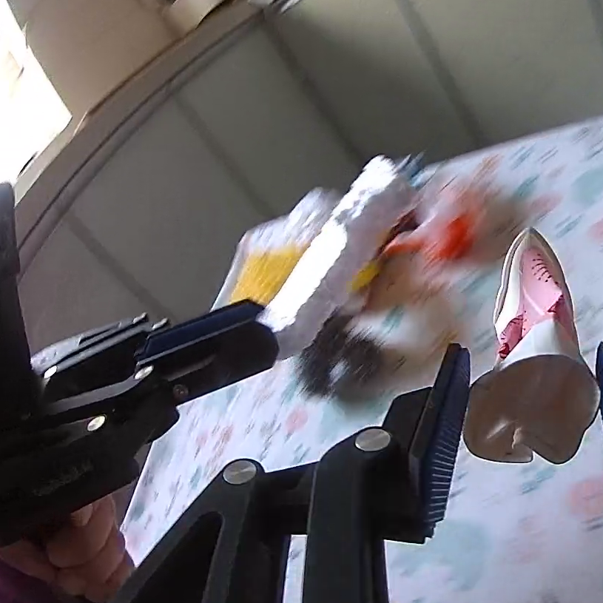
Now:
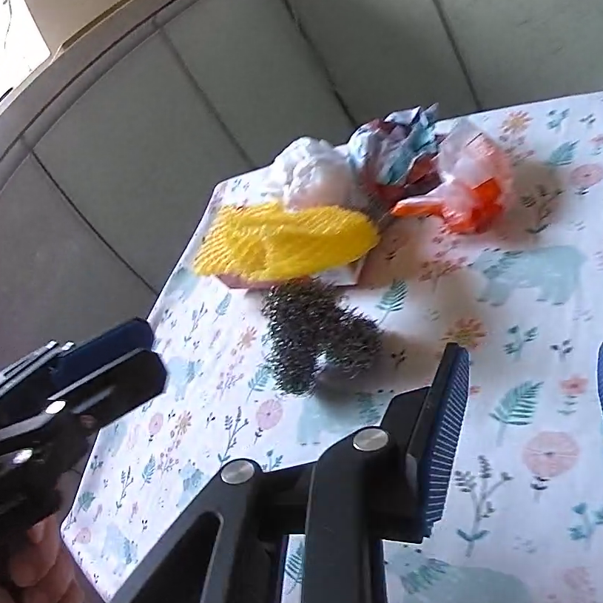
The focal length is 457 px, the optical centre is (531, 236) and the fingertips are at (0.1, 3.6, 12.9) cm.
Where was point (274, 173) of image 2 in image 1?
[293, 221]
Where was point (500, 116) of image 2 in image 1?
[477, 158]
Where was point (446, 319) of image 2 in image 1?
[433, 331]
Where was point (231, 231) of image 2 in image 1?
[260, 271]
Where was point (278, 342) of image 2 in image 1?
[303, 356]
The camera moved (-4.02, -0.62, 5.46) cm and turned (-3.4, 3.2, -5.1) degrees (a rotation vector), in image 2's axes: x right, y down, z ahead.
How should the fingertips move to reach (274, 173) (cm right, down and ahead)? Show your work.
In image 1: (293, 221)
Lens distortion: too large to triangulate
Depth ≈ 28.2 cm
Right of the camera ≈ -18.1 cm
Down from the camera ≈ -4.5 cm
Offset = (right, down, depth) - fingertips = (-18.1, -4.5, 28.2) - (0.1, 3.6, 12.9) = (-18.2, -8.1, 15.3) cm
Between the fingers? no
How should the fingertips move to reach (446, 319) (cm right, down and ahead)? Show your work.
In image 1: (433, 331)
Lens distortion: small
With the camera's turn undone = (433, 331) rotated by (3.4, -3.2, 5.1) degrees = (400, 294)
Shift in x = 400 - 446 = -46 px
Pixels from centre = 400 - 531 = -131 px
Depth = (focal length * move right - pixels from centre * move ahead) / shift = (457 * (-4.02) - (-131) * 5.46) / (-46) = (-1837.14 - (-715.26)) / (-46) = -1121.88 / (-46) = 24.4 cm
Right of the camera = (x - centre x) * depth / focal length = (446 - 531) * 24.4 / 457 = -4.5 cm
Down from the camera = (y - centre y) * depth / focal length = (319 - 236) * 24.4 / 457 = 4.4 cm
Offset = (right, down, depth) - fingertips = (-4.5, 4.4, 24.4) - (0.1, 3.6, 12.9) = (-4.6, 0.8, 11.5) cm
Between the fingers? no
